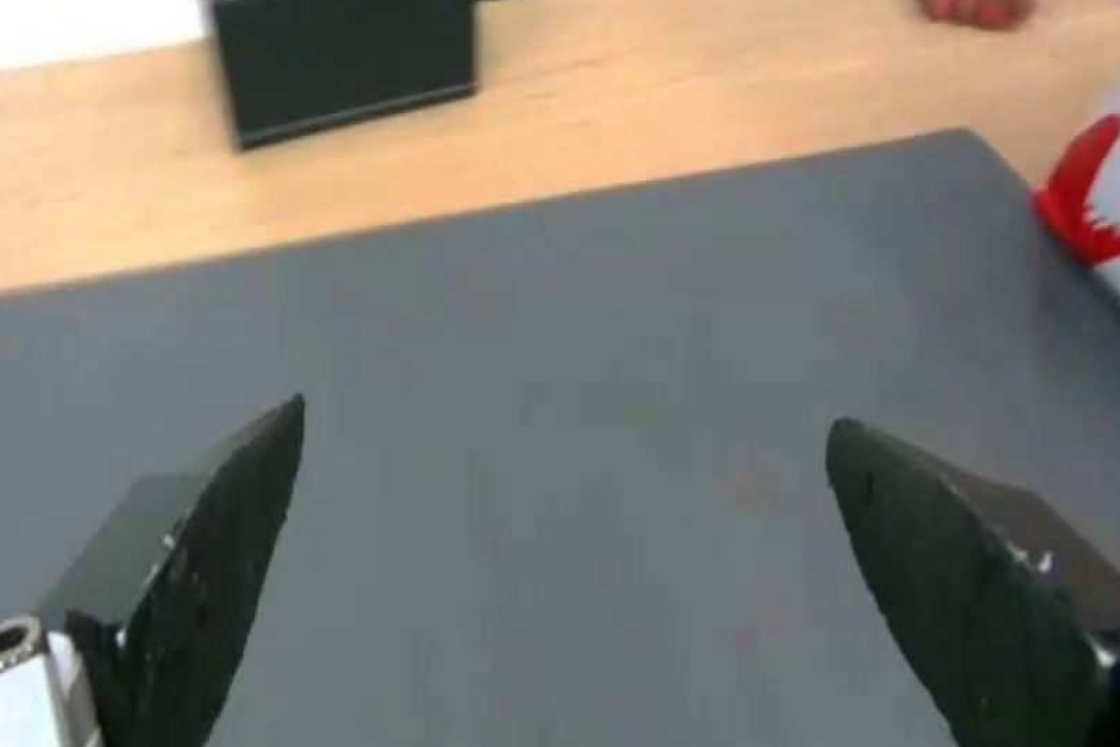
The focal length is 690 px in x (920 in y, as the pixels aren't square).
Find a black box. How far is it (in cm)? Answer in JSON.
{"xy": [337, 27], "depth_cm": 50.3}
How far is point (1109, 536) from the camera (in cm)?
36.0
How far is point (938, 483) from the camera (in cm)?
9.9
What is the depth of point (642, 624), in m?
0.334
